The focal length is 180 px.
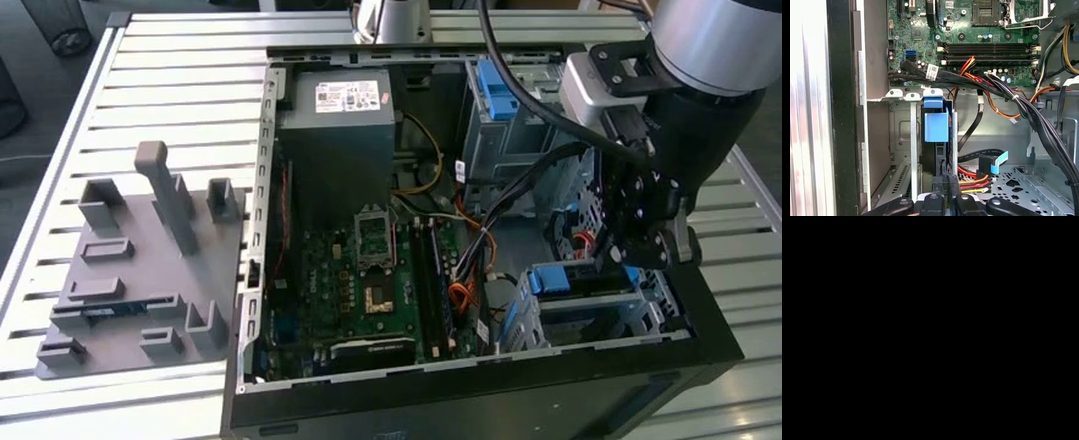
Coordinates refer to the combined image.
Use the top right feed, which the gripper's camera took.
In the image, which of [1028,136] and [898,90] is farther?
[1028,136]

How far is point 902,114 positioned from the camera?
31.3 centimetres

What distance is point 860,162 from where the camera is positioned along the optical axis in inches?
5.96

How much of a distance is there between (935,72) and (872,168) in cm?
14.1

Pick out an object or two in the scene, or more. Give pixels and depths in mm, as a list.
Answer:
- disk [937,124]: 159 mm

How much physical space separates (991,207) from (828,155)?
32.4cm

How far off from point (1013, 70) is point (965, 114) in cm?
10.6

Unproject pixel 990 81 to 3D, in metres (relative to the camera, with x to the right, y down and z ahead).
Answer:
(0.077, -0.039, 0.243)

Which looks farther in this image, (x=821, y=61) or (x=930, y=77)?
(x=821, y=61)

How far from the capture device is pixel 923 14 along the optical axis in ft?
0.934

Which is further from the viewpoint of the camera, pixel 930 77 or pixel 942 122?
pixel 930 77

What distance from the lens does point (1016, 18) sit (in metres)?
0.282

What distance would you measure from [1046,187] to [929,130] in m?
0.217

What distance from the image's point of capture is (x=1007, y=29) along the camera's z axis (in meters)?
0.287

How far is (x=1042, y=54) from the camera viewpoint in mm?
294

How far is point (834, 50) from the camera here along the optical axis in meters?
0.139

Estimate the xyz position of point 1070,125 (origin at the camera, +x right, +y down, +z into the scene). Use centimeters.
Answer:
(17.0, 2.0, 22.0)

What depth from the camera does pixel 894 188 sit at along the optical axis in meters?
0.226
